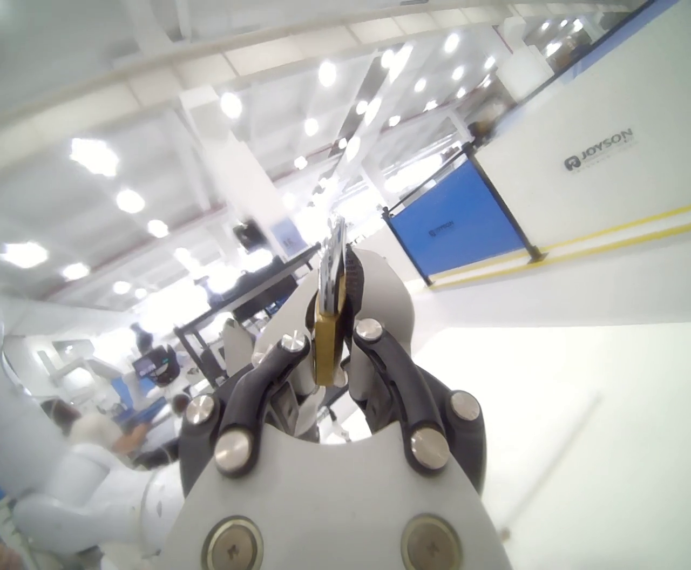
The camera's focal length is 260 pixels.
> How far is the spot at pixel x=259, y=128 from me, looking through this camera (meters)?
3.818 meters.
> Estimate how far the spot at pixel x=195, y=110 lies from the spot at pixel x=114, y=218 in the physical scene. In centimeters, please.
233.2 centimeters.
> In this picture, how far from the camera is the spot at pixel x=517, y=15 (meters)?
4.223 meters.
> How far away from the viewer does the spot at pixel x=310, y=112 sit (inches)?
162.2 inches.
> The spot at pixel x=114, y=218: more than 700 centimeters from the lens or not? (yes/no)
No.
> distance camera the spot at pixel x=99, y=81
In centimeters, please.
213.7 centimeters.
